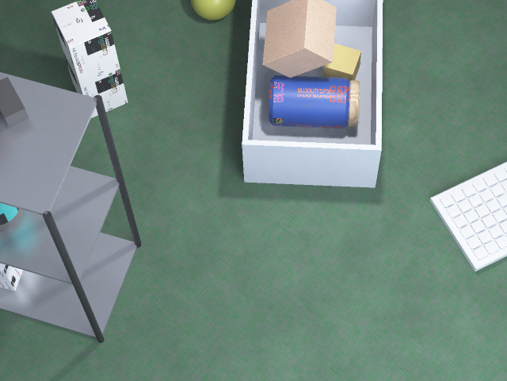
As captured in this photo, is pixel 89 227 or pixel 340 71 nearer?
pixel 89 227

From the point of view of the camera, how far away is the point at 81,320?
5.378 feet

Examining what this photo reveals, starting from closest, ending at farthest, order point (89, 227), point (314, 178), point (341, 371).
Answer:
point (89, 227) < point (341, 371) < point (314, 178)

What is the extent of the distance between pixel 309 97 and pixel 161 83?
10.15 inches

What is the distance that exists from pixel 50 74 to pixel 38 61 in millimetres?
32

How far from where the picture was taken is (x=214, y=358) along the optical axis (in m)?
1.615

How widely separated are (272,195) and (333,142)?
0.132 metres

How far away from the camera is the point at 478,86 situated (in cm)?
180.5

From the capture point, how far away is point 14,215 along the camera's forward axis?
146.5cm

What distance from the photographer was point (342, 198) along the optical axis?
5.652 feet

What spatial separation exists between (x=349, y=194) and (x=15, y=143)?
23.77 inches

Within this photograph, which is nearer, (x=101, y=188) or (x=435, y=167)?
(x=101, y=188)

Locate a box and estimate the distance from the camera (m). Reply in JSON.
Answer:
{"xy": [299, 36], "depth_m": 1.648}

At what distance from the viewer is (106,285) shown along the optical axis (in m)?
1.662

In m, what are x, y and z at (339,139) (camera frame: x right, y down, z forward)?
(0.134, -0.079, 1.765)

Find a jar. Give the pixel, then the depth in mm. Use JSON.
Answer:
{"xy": [314, 101], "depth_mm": 1712}

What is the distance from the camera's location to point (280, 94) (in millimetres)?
1715

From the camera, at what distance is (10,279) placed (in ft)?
5.346

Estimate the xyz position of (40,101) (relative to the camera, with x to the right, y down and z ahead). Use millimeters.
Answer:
(-248, -104, 1318)
